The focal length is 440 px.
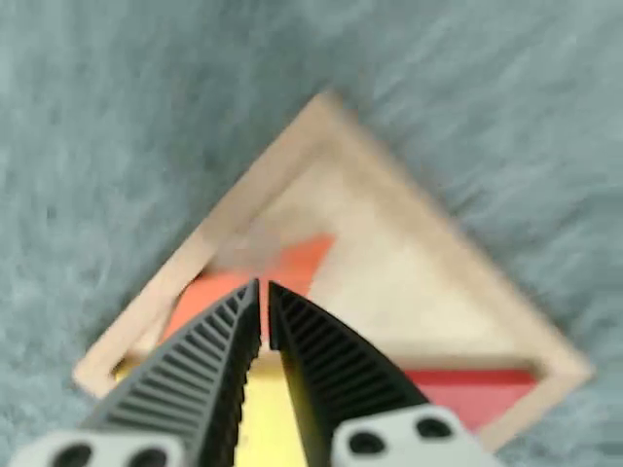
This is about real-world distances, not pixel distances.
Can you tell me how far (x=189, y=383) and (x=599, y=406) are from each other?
0.468ft

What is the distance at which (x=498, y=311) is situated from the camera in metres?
0.144

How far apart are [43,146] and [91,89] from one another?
2.5cm

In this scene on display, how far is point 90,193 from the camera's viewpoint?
14.6cm

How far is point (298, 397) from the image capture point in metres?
0.094

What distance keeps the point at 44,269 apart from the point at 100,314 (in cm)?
2.5

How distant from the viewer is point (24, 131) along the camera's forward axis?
143mm

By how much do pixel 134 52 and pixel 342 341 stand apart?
0.104 metres

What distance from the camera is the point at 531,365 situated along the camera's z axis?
5.90 inches

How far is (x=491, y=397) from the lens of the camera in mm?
147

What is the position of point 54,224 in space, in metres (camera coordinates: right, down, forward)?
(-0.084, -0.001, 0.150)

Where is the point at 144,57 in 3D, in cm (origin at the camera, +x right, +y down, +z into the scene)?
(-4.7, -5.1, 13.4)

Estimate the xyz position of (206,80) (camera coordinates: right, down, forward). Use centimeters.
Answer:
(-2.9, -4.5, 13.4)

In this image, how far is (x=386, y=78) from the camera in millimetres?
130

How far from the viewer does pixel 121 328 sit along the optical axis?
153mm

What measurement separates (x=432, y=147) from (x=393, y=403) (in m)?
0.080

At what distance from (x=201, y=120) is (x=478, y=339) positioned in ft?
0.374

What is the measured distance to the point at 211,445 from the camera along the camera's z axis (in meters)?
0.076
